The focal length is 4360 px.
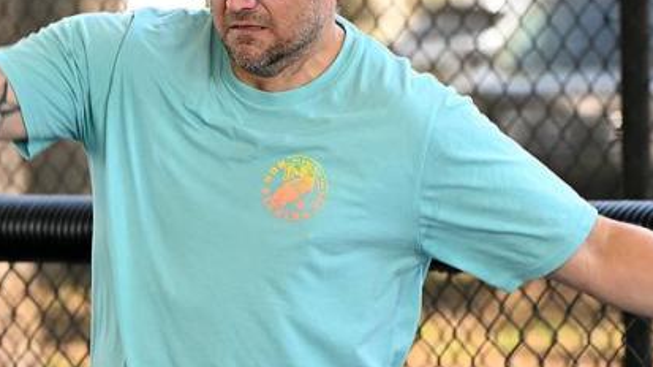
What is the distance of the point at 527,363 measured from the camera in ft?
73.0

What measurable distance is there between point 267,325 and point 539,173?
0.55 metres

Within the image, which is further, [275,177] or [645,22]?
[645,22]

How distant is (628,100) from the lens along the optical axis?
1021 centimetres

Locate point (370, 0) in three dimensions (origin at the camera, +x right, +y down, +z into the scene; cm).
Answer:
(30, -123, 2954)

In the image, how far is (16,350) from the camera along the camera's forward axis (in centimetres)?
1601

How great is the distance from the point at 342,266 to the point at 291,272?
0.10 m

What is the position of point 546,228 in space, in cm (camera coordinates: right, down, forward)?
(36, 7, 717)

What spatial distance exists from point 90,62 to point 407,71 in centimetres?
59

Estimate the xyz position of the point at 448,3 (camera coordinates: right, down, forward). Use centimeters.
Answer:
(71, -105, 2567)

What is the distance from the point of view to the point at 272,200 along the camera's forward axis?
7.00 metres

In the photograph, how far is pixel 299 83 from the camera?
7182 mm

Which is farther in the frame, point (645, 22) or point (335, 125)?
point (645, 22)

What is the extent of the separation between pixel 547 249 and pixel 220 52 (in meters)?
0.64

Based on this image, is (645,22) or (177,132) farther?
(645,22)

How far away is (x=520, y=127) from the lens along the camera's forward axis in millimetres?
22451

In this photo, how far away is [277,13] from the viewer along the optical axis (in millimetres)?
7002

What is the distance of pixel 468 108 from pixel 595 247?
327mm

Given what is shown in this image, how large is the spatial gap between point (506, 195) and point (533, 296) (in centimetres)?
1397

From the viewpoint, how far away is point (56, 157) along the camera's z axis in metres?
20.0

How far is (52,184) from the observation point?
1986 centimetres
